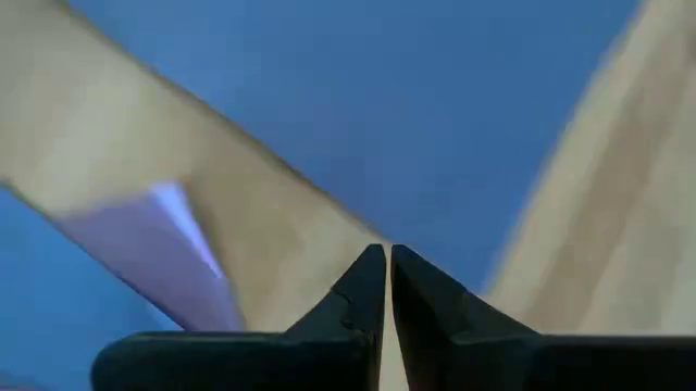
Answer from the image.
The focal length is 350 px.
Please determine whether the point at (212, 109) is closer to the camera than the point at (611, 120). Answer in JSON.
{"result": true}
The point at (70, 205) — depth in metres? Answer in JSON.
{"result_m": 0.118}
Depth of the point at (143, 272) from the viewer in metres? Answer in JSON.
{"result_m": 0.122}
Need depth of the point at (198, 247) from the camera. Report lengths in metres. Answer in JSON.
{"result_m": 0.126}
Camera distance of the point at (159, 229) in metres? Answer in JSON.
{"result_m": 0.124}
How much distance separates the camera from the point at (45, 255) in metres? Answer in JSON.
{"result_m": 0.115}
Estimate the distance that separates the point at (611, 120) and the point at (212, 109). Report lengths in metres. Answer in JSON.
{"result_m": 0.187}
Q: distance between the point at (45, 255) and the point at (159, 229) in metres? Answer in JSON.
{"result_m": 0.035}
